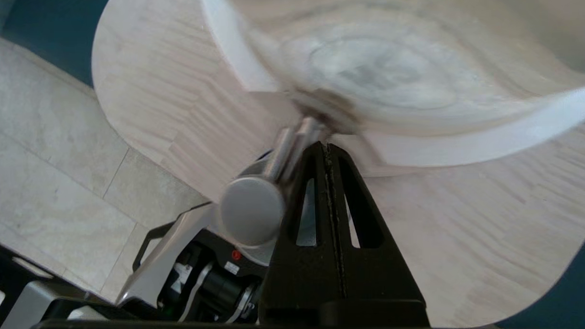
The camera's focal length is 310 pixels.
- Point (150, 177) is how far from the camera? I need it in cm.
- Approximately 130.6 cm
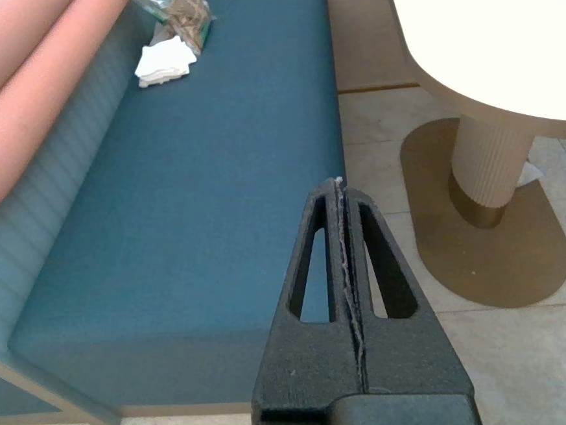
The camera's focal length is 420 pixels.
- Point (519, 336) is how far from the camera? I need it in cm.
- Approximately 95.7 cm
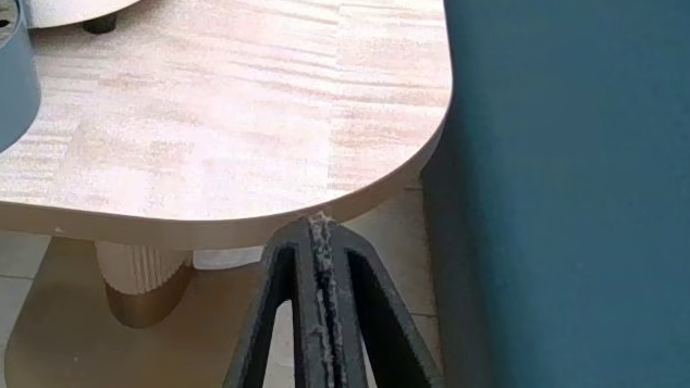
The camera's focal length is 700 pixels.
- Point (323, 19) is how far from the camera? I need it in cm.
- Approximately 46.6 cm
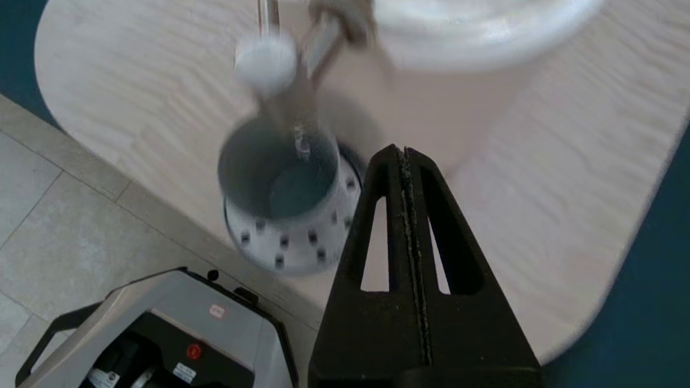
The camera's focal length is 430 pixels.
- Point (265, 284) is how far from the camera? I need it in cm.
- Approximately 115.6 cm
